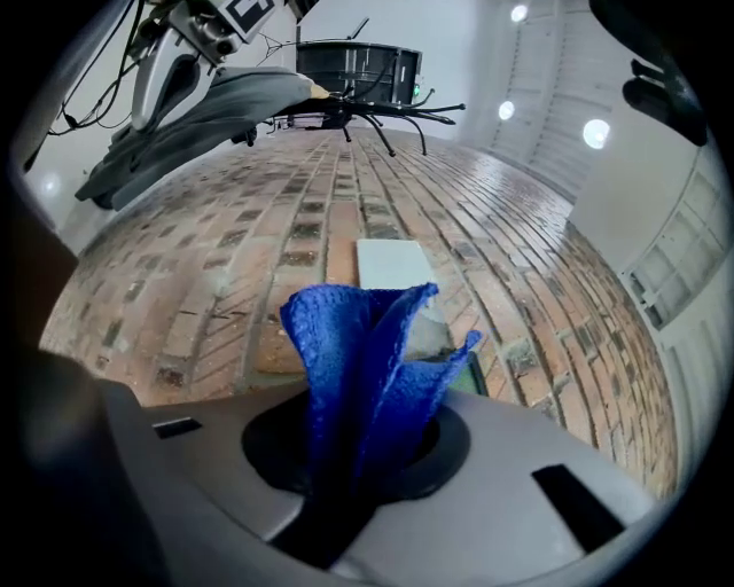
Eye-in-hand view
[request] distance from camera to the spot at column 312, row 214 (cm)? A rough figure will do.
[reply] Estimated at 28 centimetres.
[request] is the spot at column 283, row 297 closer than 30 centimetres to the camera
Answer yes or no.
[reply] Yes
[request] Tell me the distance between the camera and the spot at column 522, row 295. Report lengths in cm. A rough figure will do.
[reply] About 20 centimetres from the camera.
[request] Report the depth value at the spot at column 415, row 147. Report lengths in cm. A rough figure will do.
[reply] Close to 101 centimetres.
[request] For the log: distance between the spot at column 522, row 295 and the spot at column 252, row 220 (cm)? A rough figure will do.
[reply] 45 centimetres
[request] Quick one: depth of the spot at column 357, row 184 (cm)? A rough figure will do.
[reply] That's 39 centimetres.
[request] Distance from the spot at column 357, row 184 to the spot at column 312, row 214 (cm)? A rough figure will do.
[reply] I'd say 19 centimetres.
